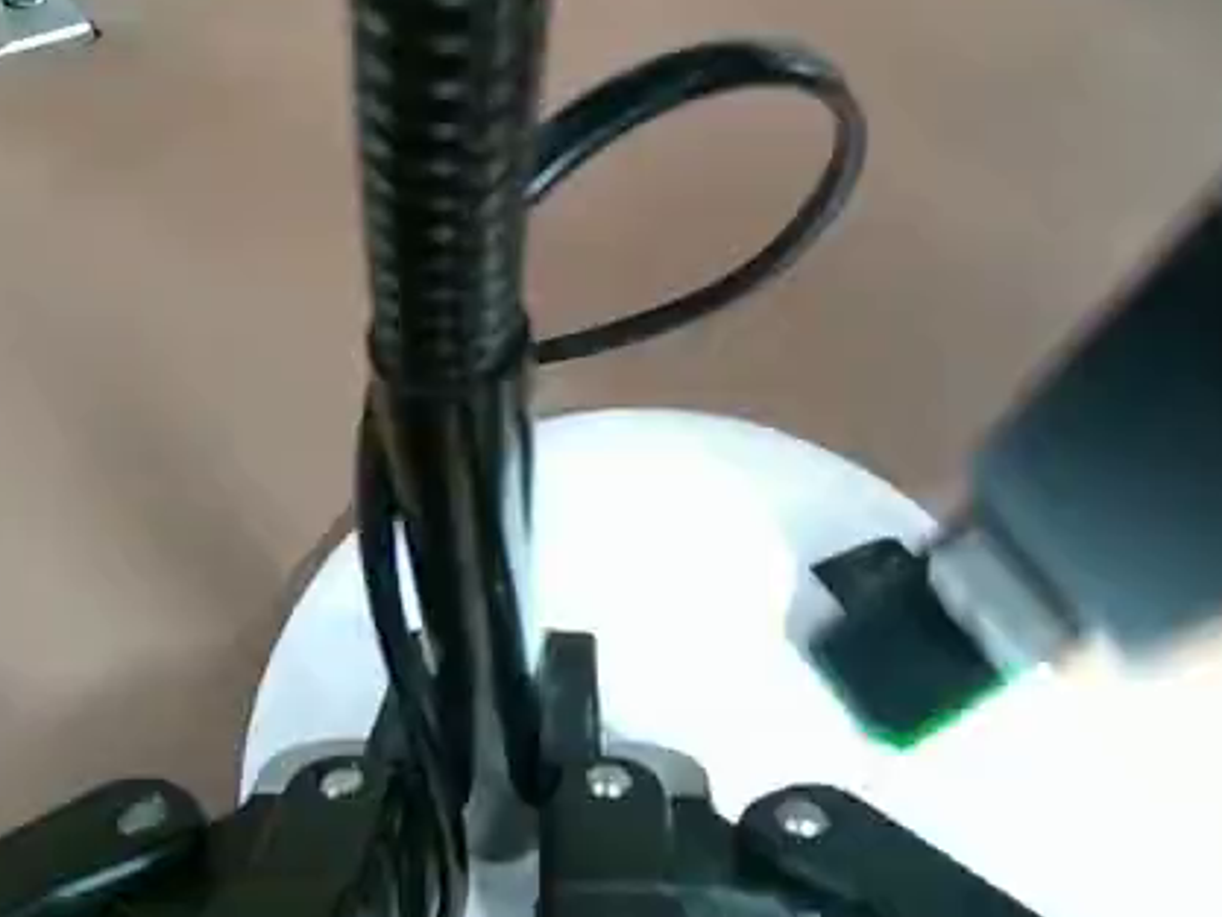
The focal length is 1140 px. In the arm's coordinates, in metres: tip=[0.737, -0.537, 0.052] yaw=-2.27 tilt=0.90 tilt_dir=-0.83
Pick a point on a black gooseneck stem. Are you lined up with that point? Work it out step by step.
Black gooseneck stem: pixel (446, 48)
Spot straight below the gripper: (479, 811)
Gap right in the picture ≈ -0.014 m
Gap up in the picture ≈ -0.022 m (measured in the arm's xy plane; from this camera angle, the point appears above the landing spot)
Picture right, in the arm's axes = (cos(yaw), sin(yaw)) = (cos(-2.27), sin(-2.27)) = (-0.644, -0.765)
Picture up, in the arm's axes = (-sin(yaw), cos(yaw)) = (0.765, -0.644)
Move = gap right * picture right + gap up * picture up = -0.014 * (-0.644, -0.765) + (-0.022) * (0.765, -0.644) = (-0.008, 0.025) m
Goal = tip + move = (0.737, -0.537) + (-0.008, 0.025) = (0.729, -0.512) m
Distance to move = sqrt((-0.008)^2 + 0.025^2) = 0.026 m
Lined up (within 0.02 m)? 0.026 >= 0.02, so no
